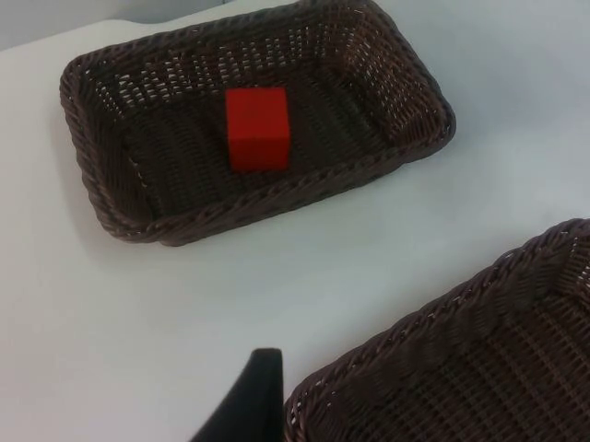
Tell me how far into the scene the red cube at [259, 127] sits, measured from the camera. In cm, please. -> The depth is 44.8 centimeters.
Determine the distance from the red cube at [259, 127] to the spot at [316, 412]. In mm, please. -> It's about 221 millimeters.
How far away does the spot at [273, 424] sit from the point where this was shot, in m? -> Depth: 0.109 meters.
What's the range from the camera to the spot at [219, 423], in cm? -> Its depth is about 10.2 centimeters.
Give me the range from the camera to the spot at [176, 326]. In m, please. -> Depth: 0.437 meters.
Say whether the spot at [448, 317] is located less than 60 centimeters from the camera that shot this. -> Yep
